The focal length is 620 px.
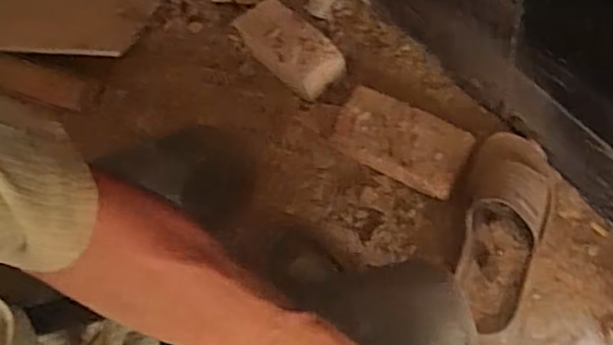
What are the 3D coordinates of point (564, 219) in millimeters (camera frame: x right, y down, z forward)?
(331, 61, 759)

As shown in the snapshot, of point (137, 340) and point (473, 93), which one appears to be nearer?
point (137, 340)

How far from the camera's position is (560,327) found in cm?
71.1

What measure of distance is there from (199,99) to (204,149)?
0.078 meters

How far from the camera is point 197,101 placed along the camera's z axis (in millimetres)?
971

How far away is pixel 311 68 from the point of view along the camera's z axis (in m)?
0.893

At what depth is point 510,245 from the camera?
28.56 inches

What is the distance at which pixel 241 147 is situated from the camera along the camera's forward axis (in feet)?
3.077

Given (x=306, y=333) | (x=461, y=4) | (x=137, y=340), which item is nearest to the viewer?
(x=306, y=333)

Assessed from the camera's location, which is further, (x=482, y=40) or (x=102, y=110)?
(x=102, y=110)

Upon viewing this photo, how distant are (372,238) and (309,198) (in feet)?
0.346

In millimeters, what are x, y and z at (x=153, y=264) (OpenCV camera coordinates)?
(-92, 56, 408)

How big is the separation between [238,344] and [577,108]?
444 millimetres

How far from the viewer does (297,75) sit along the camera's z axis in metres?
0.903

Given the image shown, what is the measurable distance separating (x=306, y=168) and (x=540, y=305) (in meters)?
0.360

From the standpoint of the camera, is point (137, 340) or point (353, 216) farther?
point (353, 216)

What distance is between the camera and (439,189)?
79.7cm

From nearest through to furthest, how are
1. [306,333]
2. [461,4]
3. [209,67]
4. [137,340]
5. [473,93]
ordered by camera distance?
[306,333], [137,340], [461,4], [473,93], [209,67]

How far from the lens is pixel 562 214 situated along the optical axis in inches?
30.02

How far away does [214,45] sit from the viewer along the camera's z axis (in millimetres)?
954

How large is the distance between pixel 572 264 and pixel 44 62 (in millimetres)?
817

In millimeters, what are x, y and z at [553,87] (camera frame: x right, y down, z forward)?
(278, -95, 662)

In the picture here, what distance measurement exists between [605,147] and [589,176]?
85 millimetres
